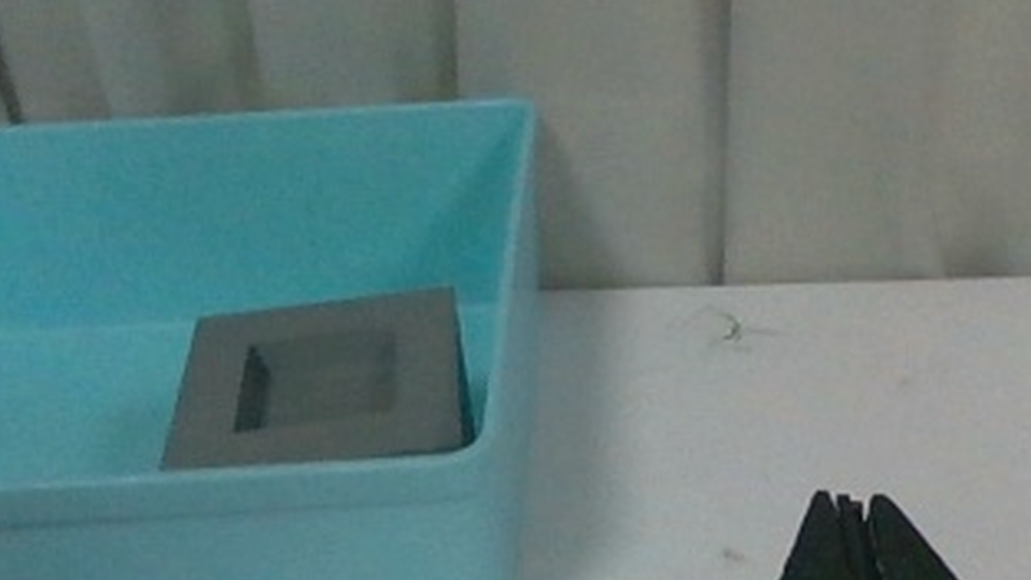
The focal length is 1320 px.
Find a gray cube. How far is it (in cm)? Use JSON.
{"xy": [350, 377], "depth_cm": 44.5}
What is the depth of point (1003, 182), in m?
0.60
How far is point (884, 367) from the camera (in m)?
0.56
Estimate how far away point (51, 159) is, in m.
0.56
